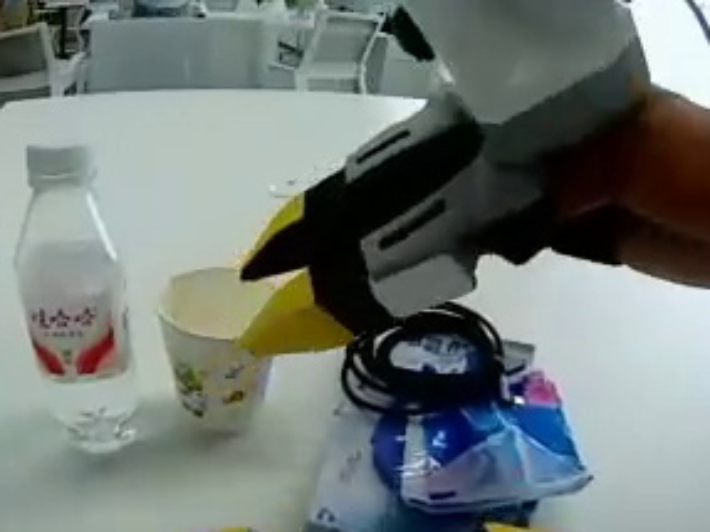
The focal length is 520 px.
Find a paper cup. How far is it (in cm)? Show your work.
Location: (209, 308)
Edge pixels: (208, 428), (218, 268)
Size in pixels = √((218 - 208)² + (428 - 268)²) = 160 px
Physical size ≈ 9.2 cm
Distance from the camera = focal length × physical size / size in pixels = 520 × 9.2 / 160 = 29.9 cm
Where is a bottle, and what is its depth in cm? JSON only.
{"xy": [70, 273], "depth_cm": 19.9}
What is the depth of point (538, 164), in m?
0.153
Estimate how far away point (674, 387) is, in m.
0.409
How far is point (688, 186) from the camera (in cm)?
13.8
